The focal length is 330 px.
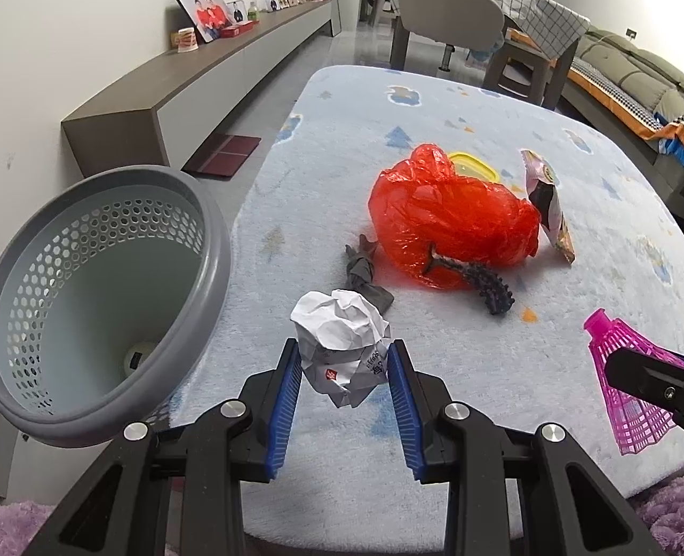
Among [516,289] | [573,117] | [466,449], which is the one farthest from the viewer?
[573,117]

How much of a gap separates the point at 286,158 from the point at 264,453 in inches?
11.78

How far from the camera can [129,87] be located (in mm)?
609

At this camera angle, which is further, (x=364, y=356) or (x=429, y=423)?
(x=364, y=356)

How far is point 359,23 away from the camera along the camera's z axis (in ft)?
9.702

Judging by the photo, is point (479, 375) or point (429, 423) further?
point (479, 375)

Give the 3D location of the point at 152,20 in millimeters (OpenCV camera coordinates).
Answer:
(-635, -842, 689)

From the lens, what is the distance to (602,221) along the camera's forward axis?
12.35 inches

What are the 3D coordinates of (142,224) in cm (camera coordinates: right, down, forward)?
(-22.3, -5.8, 31.3)

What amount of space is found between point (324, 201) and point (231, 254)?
9.6cm

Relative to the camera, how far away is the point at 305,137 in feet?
1.133

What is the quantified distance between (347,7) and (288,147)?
3412 millimetres

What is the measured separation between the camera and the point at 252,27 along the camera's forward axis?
106.0 centimetres

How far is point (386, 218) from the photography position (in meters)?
0.215

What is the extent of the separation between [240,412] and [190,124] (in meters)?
0.825

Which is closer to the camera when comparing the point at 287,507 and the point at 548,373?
the point at 287,507

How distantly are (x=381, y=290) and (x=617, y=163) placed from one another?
60.4 centimetres

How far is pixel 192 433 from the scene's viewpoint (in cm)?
6.8

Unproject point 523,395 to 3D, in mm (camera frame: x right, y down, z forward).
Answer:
(120, 79, 184)

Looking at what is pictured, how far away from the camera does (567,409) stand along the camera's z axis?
17.7 cm

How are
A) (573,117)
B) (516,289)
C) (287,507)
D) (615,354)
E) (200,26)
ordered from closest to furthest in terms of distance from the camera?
(615,354)
(287,507)
(516,289)
(200,26)
(573,117)

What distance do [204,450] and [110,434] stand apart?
141 millimetres

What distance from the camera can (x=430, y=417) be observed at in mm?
78
